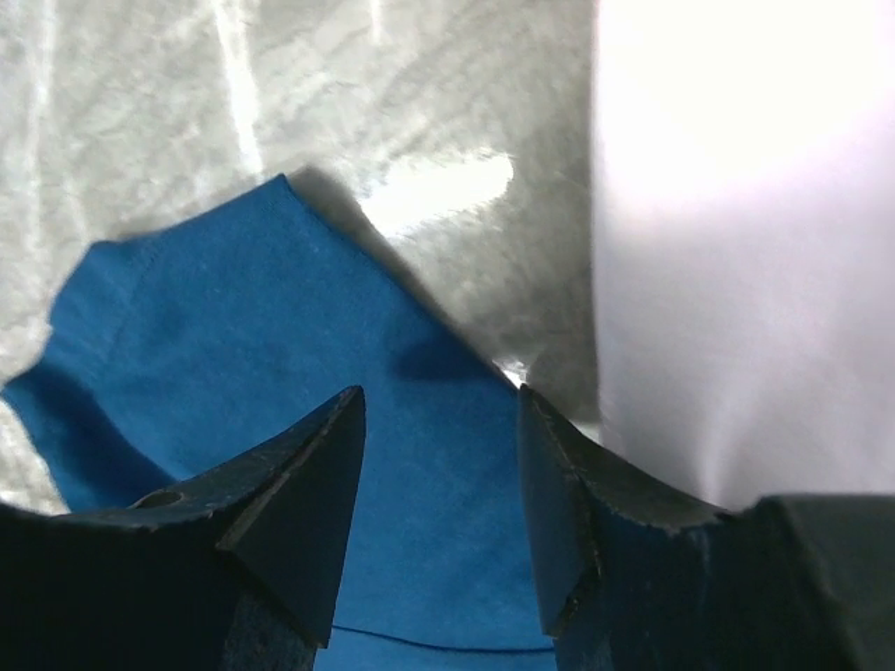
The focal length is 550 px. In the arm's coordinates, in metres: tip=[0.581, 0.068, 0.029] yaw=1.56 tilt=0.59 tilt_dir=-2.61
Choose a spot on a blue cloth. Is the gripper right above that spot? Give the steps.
Blue cloth: at (210, 329)
Spot straight below the gripper: (449, 388)
Error right in the picture ≈ -0.080 m
Error up in the picture ≈ 0.009 m
Picture right, in the arm's axes = (cos(yaw), sin(yaw)) = (cos(1.56), sin(1.56)) = (0.011, 1.000)
Picture up, in the arm's axes = (-sin(yaw), cos(yaw)) = (-1.000, 0.011)
Move = error right * picture right + error up * picture up = -0.080 * (0.011, 1.000) + 0.009 * (-1.000, 0.011) = (-0.010, -0.080) m
Target = tip + move = (0.581, 0.068) + (-0.010, -0.080) = (0.571, -0.012) m
Length of the move = sqrt((-0.010)^2 + (-0.080)^2) = 0.081 m
Lined up (within 0.02 m)? 0.081 >= 0.02, so no
